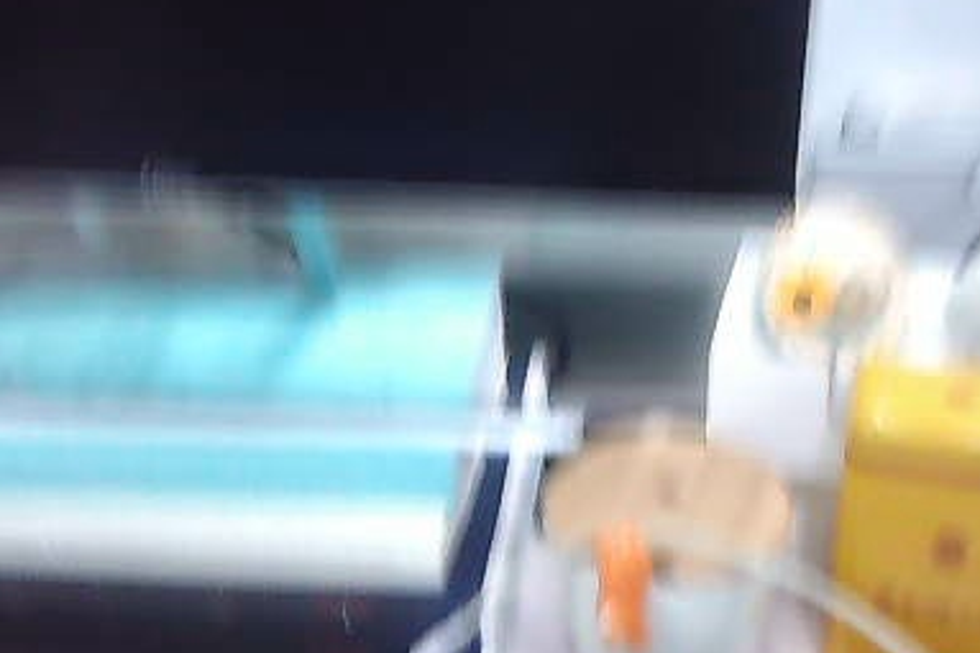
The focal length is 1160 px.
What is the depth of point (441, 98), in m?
0.483
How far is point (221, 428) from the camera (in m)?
0.488
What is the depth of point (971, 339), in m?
0.516
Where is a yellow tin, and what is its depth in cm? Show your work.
Location: (955, 451)
Endpoints: (926, 647), (973, 369)
Size in the image = sqrt((973 - 926)**2 + (647 - 369)**2) = 282 px
True size ~ 11.4 cm
Depth = focal length * true size / size in the image = 1160 * 11.4 / 282 = 46.9 cm
